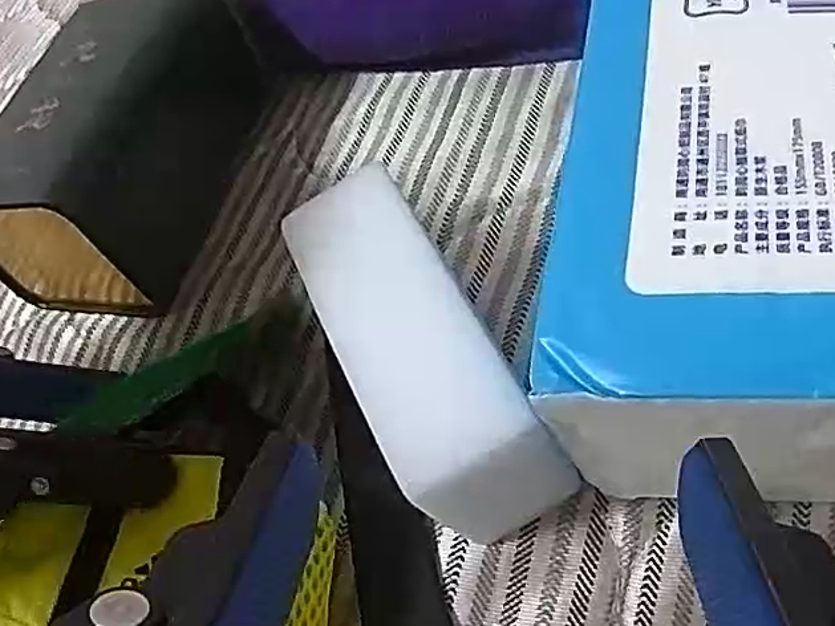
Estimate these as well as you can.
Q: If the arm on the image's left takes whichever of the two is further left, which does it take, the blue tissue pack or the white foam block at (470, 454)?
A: The white foam block.
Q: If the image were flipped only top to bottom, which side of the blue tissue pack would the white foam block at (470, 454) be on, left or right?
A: Left.
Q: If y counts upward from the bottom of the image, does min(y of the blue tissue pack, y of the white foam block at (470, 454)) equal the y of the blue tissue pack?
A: No.
